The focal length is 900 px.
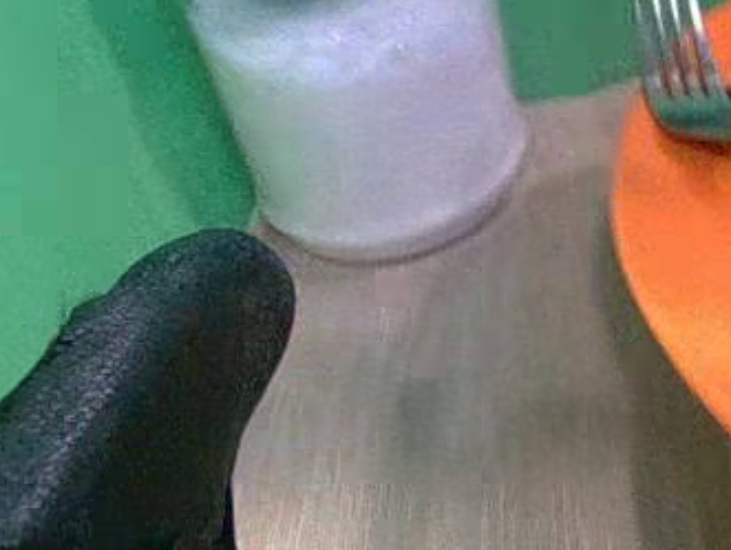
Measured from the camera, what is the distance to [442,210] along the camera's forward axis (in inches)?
13.14

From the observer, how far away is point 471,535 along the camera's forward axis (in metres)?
0.251

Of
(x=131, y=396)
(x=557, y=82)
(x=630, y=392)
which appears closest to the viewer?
(x=131, y=396)

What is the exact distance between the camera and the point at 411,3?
29.0 centimetres

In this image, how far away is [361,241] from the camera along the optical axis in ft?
1.094

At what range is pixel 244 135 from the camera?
1.055ft

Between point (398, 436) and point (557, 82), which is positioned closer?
point (398, 436)

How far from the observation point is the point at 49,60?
30.9cm

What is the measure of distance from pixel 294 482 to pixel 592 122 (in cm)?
20.2

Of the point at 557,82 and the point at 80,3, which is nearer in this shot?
the point at 80,3

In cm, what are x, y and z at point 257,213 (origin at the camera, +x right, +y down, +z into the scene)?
(-4.5, -2.6, 38.5)

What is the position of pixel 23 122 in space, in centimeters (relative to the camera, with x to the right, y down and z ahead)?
(-10.9, -4.9, 30.1)

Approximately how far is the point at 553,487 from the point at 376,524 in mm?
51

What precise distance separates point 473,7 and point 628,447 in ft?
0.505

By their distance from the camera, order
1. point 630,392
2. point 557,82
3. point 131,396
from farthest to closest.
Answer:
1. point 557,82
2. point 630,392
3. point 131,396

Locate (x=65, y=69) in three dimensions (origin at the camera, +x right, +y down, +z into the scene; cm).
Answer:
(-10.1, -7.0, 31.5)

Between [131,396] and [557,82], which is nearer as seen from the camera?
[131,396]

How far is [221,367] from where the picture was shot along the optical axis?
3.43 inches

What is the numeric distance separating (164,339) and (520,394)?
0.216 meters

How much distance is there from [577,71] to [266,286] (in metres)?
0.329

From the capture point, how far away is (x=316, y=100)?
11.81 inches

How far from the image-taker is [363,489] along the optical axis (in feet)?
0.900

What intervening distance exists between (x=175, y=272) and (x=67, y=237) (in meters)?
0.243
